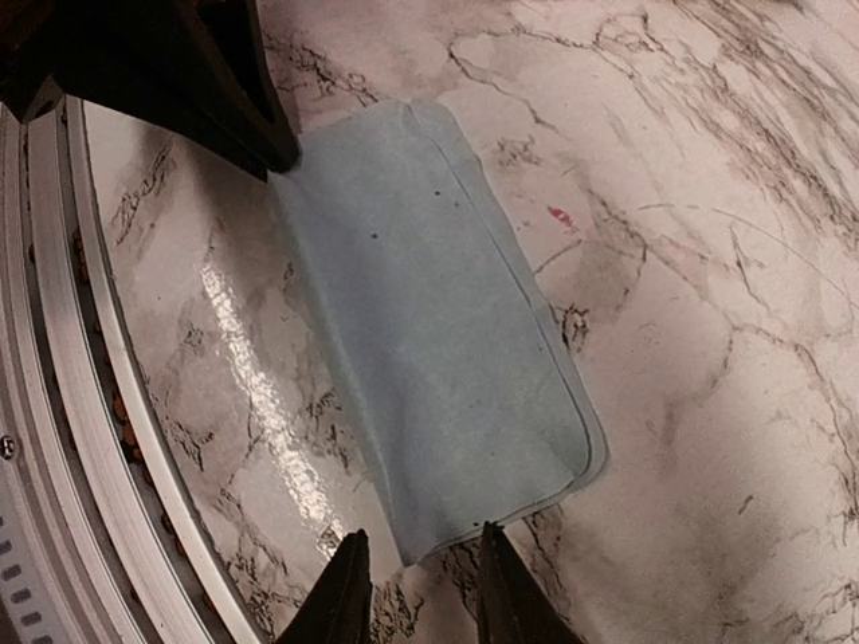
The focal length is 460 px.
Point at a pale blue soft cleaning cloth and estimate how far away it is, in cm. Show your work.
Location: (458, 383)
Endpoints: (328, 361), (532, 275)
Apparent span = √((532 - 328)² + (361 - 275)²) = 221 px
Real span ≈ 6.5 cm
Distance from the camera = focal length × real span / apparent span = 460 × 6.5 / 221 = 13.5 cm
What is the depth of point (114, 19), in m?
0.082
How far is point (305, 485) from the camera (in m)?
0.125
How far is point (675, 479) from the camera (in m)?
0.119
